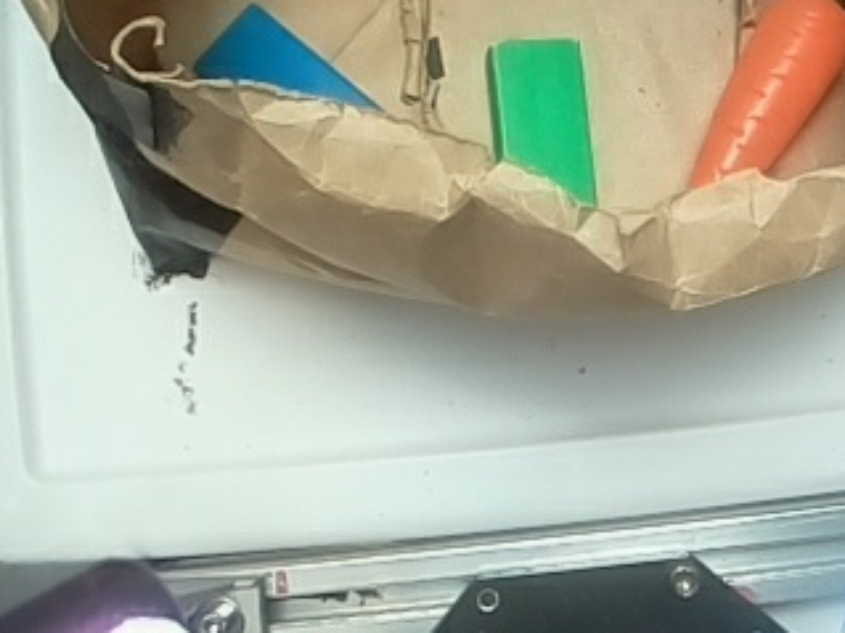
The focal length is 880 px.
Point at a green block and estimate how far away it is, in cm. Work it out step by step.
Location: (539, 94)
Edge pixels: (493, 129), (585, 119)
Size in the image = √((585 - 493)² + (129 - 119)²) = 93 px
True size ≈ 3.0 cm
Distance from the camera = focal length · true size / size in the image = 880 · 3.0 / 93 = 28.4 cm
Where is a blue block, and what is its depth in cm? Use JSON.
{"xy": [255, 48], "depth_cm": 27.9}
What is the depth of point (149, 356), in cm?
29.1
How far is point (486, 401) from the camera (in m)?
0.291
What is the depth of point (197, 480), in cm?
28.9
